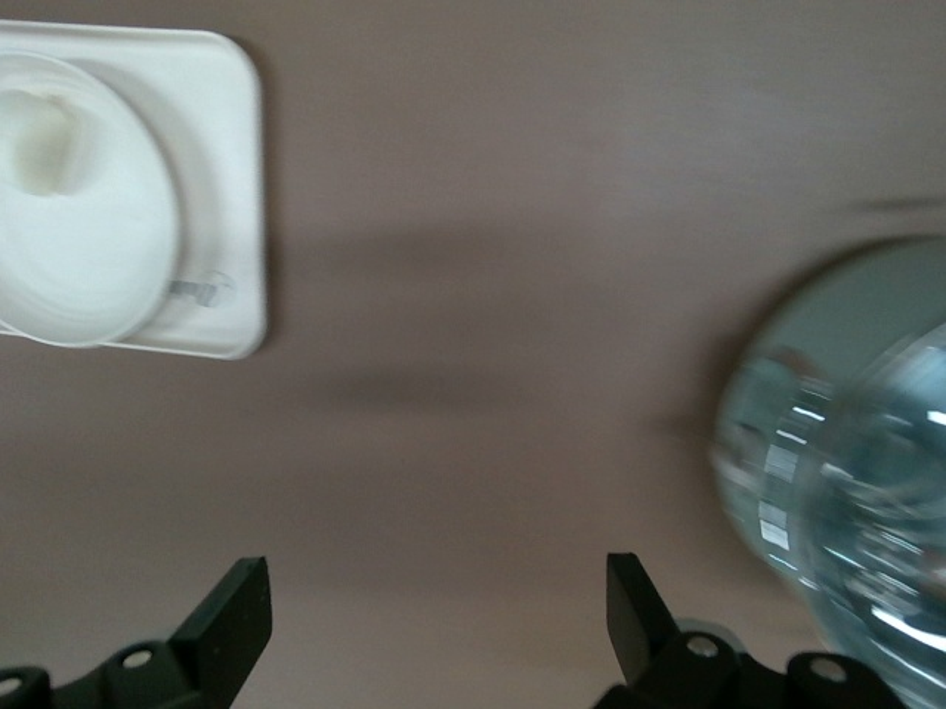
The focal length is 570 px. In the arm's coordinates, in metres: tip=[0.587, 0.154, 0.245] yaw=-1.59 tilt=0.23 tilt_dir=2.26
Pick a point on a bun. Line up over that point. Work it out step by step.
Bun: at (46, 126)
Going straight down, the gripper lands at: (519, 350)
Gap right in the picture ≈ -0.338 m
Gap up in the picture ≈ 0.158 m
Picture right, in the arm's axes = (cos(yaw), sin(yaw)) = (cos(-1.59), sin(-1.59)) = (-0.019, -1.000)
Picture up, in the arm's axes = (-sin(yaw), cos(yaw)) = (1.000, -0.019)
Move = gap right × picture right + gap up × picture up = -0.338 × (-0.019, -1.000) + 0.158 × (1.000, -0.019) = (0.164, 0.335) m
New position = tip + move = (0.587, 0.154) + (0.164, 0.335) = (0.751, 0.489) m
Length of the move = √(0.164² + 0.335²) = 0.373 m
Lined up to begin with (within 0.02 m)? 0.373 ≥ 0.02, so no
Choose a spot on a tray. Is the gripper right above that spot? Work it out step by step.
Tray: at (231, 192)
Going straight down, the gripper lands at: (519, 350)
Gap right in the picture ≈ -0.202 m
Gap up in the picture ≈ 0.109 m
Picture right, in the arm's axes = (cos(yaw), sin(yaw)) = (cos(-1.59), sin(-1.59)) = (-0.019, -1.000)
Picture up, in the arm's axes = (-sin(yaw), cos(yaw)) = (1.000, -0.019)
Move = gap right × picture right + gap up × picture up = -0.202 × (-0.019, -1.000) + 0.109 × (1.000, -0.019) = (0.113, 0.200) m
New position = tip + move = (0.587, 0.154) + (0.113, 0.200) = (0.700, 0.354) m
Length of the move = √(0.113² + 0.200²) = 0.230 m
Lined up (within 0.02 m)? 0.230 ≥ 0.02, so no
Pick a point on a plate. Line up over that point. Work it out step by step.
Plate: at (118, 253)
Going straight down, the gripper lands at: (519, 350)
Gap right in the picture ≈ -0.297 m
Gap up in the picture ≈ 0.067 m
Picture right, in the arm's axes = (cos(yaw), sin(yaw)) = (cos(-1.59), sin(-1.59)) = (-0.019, -1.000)
Picture up, in the arm's axes = (-sin(yaw), cos(yaw)) = (1.000, -0.019)
Move = gap right × picture right + gap up × picture up = -0.297 × (-0.019, -1.000) + 0.067 × (1.000, -0.019) = (0.073, 0.296) m
New position = tip + move = (0.587, 0.154) + (0.073, 0.296) = (0.660, 0.450) m
Length of the move = √(0.073² + 0.296²) = 0.305 m
Lined up to begin with (within 0.02 m)? 0.305 ≥ 0.02, so no
